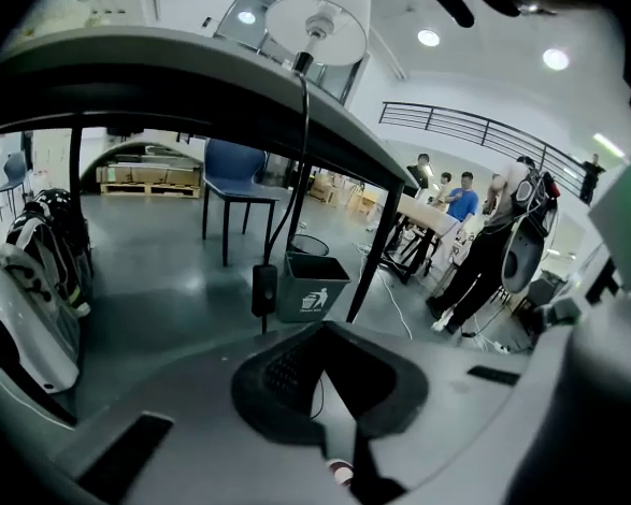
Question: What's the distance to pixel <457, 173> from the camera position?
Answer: about 334.0 centimetres

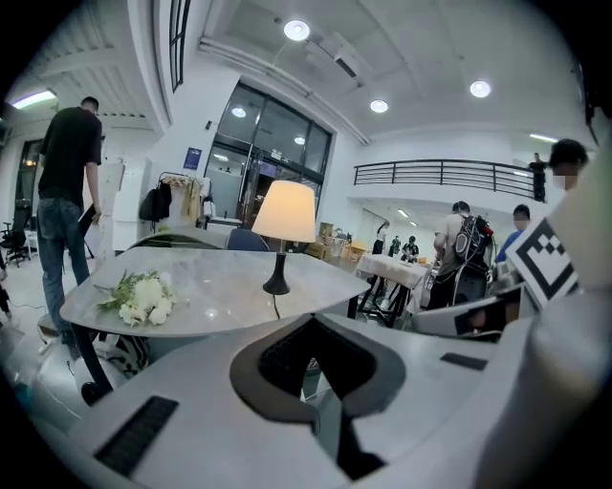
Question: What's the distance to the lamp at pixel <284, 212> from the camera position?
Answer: about 39.7 centimetres

